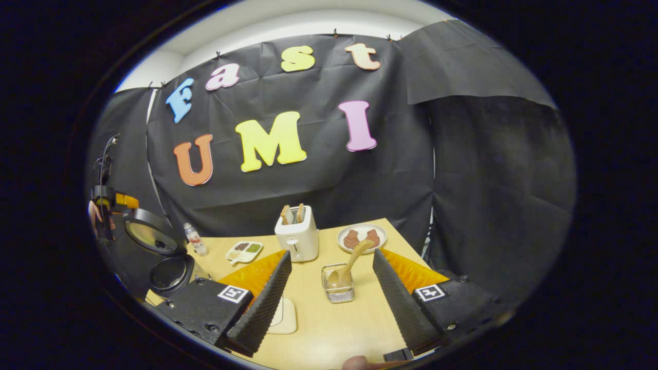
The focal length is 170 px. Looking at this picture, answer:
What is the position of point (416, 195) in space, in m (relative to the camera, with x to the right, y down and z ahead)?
(0.529, 0.049, 0.906)

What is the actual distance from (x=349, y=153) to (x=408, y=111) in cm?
48.5

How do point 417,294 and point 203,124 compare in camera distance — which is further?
point 203,124

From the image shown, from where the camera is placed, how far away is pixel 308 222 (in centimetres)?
56.1

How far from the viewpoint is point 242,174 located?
2.633 feet

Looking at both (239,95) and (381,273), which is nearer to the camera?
(381,273)

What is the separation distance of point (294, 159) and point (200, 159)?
22.55 inches

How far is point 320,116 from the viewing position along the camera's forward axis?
2.641 ft

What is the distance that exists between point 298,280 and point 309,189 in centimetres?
51.8

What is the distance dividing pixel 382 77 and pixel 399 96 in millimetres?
174

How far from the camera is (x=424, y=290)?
6.2cm

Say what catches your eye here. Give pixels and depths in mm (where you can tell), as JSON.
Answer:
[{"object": "lid", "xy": [149, 236]}, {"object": "wooden table", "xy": [354, 318]}, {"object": "shallow rice tray", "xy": [285, 316]}, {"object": "white toaster", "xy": [297, 234], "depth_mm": 511}, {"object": "cooker", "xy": [169, 275]}, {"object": "small bottle", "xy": [195, 239], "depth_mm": 529}]

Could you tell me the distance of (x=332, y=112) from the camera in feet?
2.637

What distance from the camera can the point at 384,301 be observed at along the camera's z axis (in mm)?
312

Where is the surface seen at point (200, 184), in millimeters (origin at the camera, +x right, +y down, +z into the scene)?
(-750, -24, 745)

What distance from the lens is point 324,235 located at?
720 mm

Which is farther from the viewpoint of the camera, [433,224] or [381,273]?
[433,224]

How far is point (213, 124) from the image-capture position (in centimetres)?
70.2
